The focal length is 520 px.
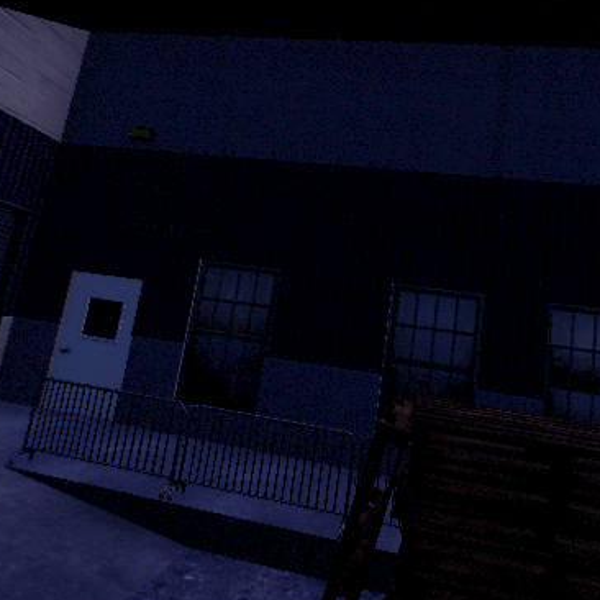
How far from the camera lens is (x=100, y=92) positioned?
10.6 m

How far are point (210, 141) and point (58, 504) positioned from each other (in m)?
6.38

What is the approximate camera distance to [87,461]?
6742 millimetres

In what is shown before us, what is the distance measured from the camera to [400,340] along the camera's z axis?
8818mm

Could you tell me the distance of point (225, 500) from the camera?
6502 mm

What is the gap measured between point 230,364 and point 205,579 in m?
4.35

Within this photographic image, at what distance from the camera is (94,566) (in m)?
5.31

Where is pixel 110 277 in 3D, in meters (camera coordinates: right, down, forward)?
(-3.51, -0.48, 10.20)

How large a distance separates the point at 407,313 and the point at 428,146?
9.67 ft

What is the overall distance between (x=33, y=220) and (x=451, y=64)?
27.8 feet

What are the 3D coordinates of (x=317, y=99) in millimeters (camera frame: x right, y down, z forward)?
(332, -3780, 9412)

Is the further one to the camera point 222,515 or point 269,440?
point 269,440

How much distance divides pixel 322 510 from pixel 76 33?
10.1 meters

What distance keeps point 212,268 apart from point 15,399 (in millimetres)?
4266

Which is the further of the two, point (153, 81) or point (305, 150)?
point (153, 81)

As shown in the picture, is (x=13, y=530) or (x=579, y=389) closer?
(x=13, y=530)

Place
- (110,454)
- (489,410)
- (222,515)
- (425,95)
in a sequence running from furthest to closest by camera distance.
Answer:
(425,95)
(110,454)
(222,515)
(489,410)

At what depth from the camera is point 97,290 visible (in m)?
10.2

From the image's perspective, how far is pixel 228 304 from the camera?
964cm

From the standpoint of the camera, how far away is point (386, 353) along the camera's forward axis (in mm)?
8776

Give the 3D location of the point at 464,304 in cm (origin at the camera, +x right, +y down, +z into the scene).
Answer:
(275, 4, 860)

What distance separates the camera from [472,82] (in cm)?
870

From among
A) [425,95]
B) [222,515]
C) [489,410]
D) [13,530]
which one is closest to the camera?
[489,410]
